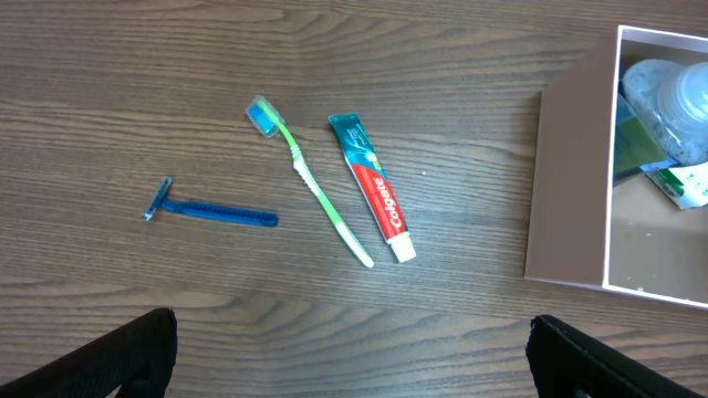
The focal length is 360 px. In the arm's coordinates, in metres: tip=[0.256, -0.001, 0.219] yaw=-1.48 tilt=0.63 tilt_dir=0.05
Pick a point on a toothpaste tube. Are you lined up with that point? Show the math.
Toothpaste tube: pixel (362, 160)
Where the gripper would land if lowered straight down: (345, 283)
Offset right in the image ≈ 0.013 m
Offset up in the image ≈ 0.107 m
Image right, in the arm's axes = (cos(yaw), sin(yaw)) = (cos(-1.48), sin(-1.48)) = (0.091, -0.996)
Image up, in the arm's axes = (-sin(yaw), cos(yaw)) = (0.996, 0.091)
Move = offset right × image right + offset up × image up = 0.013 × (0.091, -0.996) + 0.107 × (0.996, 0.091) = (0.108, -0.003) m
Target = tip + move = (0.256, -0.001) + (0.108, -0.003) = (0.364, -0.004) m
Length of the move = √(0.108² + (-0.003)²) = 0.108 m
Lined up (within 0.02 m)? 0.108 ≥ 0.02, so no
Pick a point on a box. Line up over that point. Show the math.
Box: pixel (591, 227)
Where the gripper would land if lowered straight down: (345, 283)
Offset right in the image ≈ 0.161 m
Offset up in the image ≈ 0.043 m
Image right, in the arm's axes = (cos(yaw), sin(yaw)) = (cos(-1.48), sin(-1.48)) = (0.091, -0.996)
Image up, in the arm's axes = (-sin(yaw), cos(yaw)) = (0.996, 0.091)
Move = offset right × image right + offset up × image up = 0.161 × (0.091, -0.996) + 0.043 × (0.996, 0.091) = (0.057, -0.156) m
Target = tip + move = (0.256, -0.001) + (0.057, -0.156) = (0.313, -0.157) m
Length of the move = √(0.057² + (-0.156)²) = 0.166 m
Lined up before moving (within 0.02 m)? 0.166 ≥ 0.02, so no
